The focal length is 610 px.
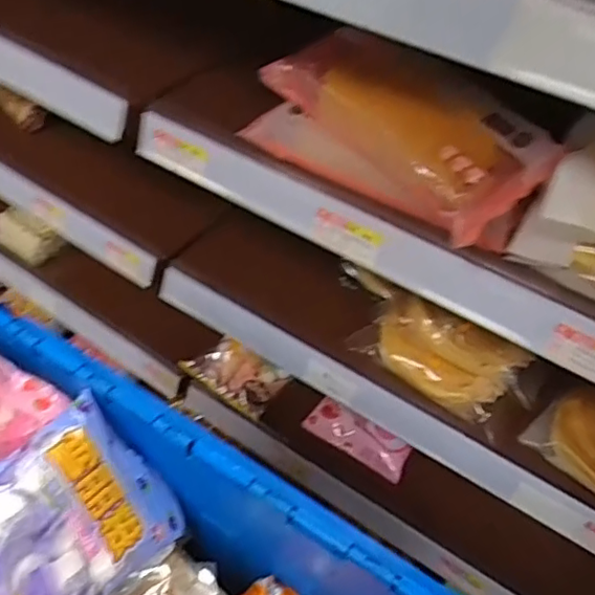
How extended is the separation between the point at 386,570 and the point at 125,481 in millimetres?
235

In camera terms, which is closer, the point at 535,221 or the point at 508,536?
the point at 535,221

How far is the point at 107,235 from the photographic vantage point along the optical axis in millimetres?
819

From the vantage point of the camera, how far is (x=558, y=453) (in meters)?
0.62

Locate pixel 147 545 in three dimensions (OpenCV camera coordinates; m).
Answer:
(-0.130, 0.214, 0.530)

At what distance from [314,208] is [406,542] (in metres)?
0.57

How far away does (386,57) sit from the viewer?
50.4 cm

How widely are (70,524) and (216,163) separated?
1.090 feet

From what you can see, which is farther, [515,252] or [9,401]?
[9,401]

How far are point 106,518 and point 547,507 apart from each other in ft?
1.39

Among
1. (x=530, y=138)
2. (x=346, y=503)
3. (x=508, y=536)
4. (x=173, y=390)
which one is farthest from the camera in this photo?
(x=173, y=390)

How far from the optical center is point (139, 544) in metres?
0.52

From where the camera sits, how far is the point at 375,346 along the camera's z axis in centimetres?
67.4

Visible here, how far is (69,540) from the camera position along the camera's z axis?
49.1cm

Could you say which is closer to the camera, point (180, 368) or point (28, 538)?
point (28, 538)

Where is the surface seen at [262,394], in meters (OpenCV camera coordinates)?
(-0.055, 0.151, 0.955)

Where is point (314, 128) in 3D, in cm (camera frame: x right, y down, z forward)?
(1.5, -14.3, 51.8)

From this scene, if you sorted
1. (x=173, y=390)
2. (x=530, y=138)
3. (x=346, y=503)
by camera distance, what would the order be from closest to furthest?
1. (x=530, y=138)
2. (x=346, y=503)
3. (x=173, y=390)

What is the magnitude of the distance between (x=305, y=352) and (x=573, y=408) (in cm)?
29.3

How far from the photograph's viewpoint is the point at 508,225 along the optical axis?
1.533 feet

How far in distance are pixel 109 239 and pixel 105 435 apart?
1.162 feet

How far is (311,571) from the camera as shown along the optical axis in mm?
539

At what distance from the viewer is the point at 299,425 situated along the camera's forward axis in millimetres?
959
